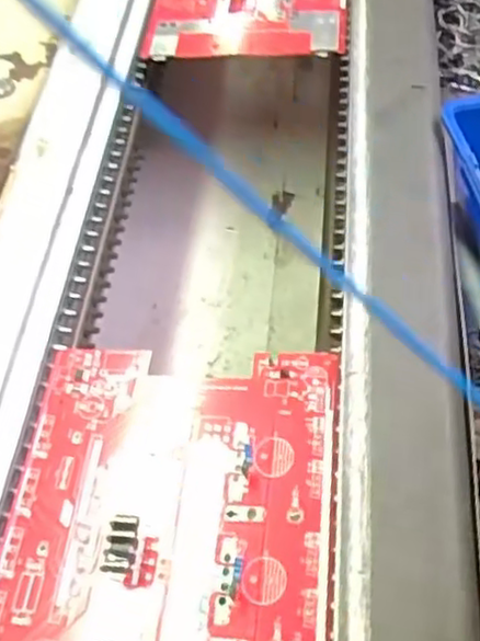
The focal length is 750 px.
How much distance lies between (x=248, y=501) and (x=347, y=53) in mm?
275

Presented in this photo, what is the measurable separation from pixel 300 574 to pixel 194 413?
0.257 feet

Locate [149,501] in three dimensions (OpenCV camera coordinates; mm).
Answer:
(-35, 70, 311)

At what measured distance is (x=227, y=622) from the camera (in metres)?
0.285

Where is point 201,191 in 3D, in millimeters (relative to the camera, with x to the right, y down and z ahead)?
(-27, -92, 524)

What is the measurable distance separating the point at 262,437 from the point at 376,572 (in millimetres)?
71

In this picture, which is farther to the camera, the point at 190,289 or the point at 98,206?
the point at 190,289

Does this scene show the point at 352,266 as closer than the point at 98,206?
Yes

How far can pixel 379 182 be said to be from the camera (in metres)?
0.369

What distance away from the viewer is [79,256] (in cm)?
38.3

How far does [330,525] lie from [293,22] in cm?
32.0

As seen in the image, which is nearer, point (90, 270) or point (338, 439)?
point (338, 439)

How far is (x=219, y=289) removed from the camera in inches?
19.11

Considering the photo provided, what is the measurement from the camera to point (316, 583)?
28.8 centimetres

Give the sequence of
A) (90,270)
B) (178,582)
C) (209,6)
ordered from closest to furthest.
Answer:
(178,582), (90,270), (209,6)

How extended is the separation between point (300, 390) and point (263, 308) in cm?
15.6

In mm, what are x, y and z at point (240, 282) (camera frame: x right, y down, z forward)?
(1, -26, 487)

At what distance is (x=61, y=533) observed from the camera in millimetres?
311

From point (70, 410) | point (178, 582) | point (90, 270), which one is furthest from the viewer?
point (90, 270)

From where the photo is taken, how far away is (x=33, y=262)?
37.3 cm

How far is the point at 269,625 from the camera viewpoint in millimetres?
283

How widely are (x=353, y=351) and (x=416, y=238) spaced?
70 millimetres

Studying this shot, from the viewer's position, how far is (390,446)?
0.296 metres
